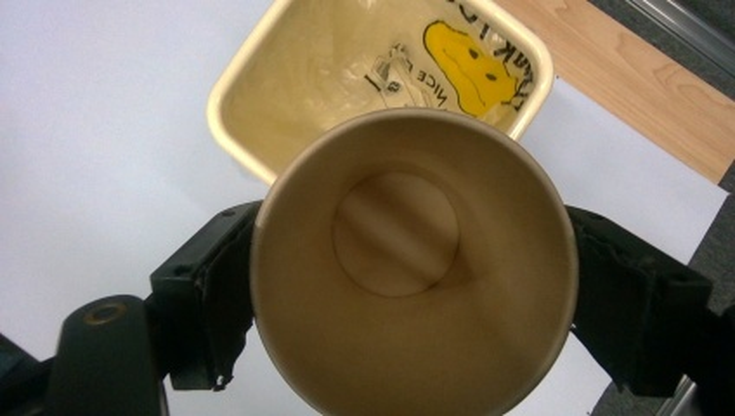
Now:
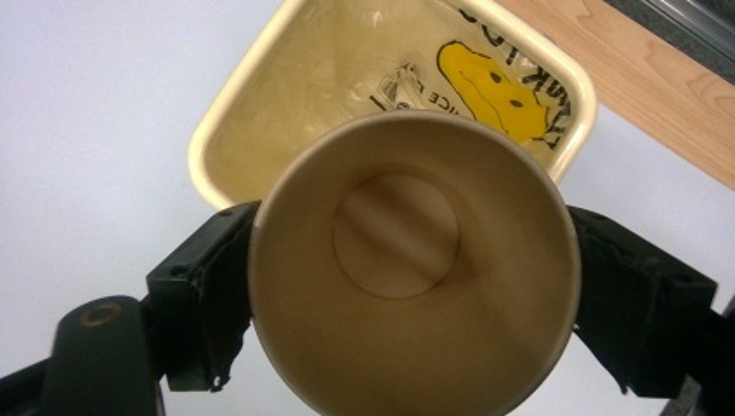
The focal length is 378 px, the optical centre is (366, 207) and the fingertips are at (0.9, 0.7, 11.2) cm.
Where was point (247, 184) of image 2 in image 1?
[255, 141]
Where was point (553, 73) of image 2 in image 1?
[518, 46]
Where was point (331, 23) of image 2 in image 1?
[331, 2]
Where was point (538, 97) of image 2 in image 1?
[507, 69]
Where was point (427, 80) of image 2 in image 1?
[415, 59]
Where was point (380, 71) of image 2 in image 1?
[374, 52]
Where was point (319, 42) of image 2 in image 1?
[321, 18]
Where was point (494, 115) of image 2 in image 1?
[473, 89]
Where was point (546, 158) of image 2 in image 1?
[512, 120]
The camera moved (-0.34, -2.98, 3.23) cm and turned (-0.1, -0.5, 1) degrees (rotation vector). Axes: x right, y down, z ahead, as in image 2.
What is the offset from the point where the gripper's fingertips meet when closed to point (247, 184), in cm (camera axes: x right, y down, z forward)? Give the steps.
Match in image 1: (255, 141)
Lens distortion: small
Corrected for the turn = (255, 141) rotated by (0.1, 0.5, -1) degrees = (257, 142)
Disparity in y = 142 − 184 = -42 px
Pixels from centre = 142 − 207 = -65 px
Depth = (focal length × move down − pixels from centre × move ahead) ÷ disparity = (378 × (-2.98) − (-65) × 3.23) ÷ (-42) = (-1126.44 − (-209.95)) ÷ (-42) = -916.49 ÷ (-42) = 21.8 cm
Right of the camera = (x − centre x) × depth ÷ focal length = (247 − 366) × 21.8 ÷ 378 = -6.9 cm
Down from the camera = (y − centre y) × depth ÷ focal length = (184 − 207) × 21.8 ÷ 378 = -1.3 cm
From the fingertips = (right, down, depth) − fingertips = (-6.9, -1.3, 21.8) − (0.9, 0.7, 11.2) = (-7.8, -2.0, 10.6) cm
Is that point where the fingertips would close? no
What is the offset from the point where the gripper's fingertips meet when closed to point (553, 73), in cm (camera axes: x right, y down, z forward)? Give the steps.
Match in image 1: (518, 46)
Lens distortion: small
Corrected for the turn = (518, 46) rotated by (0.1, 0.5, -1) degrees = (519, 42)
Disparity in x = 519 − 553 = -34 px
Pixels from centre = 519 − 366 = 153 px
Depth = (focal length × move right − pixels from centre × move ahead) ÷ disparity = (378 × (-0.34) − 153 × 3.23) ÷ (-34) = (-128.52 − 494.19) ÷ (-34) = -622.71 ÷ (-34) = 18.3 cm
Right of the camera = (x − centre x) × depth ÷ focal length = (553 − 366) × 18.3 ÷ 378 = 9.1 cm
Down from the camera = (y − centre y) × depth ÷ focal length = (73 − 207) × 18.3 ÷ 378 = -6.5 cm
From the fingertips = (right, down, depth) − fingertips = (9.1, -6.5, 18.3) − (0.9, 0.7, 11.2) = (8.2, -7.2, 7.1) cm
Is that point where the fingertips would close? no
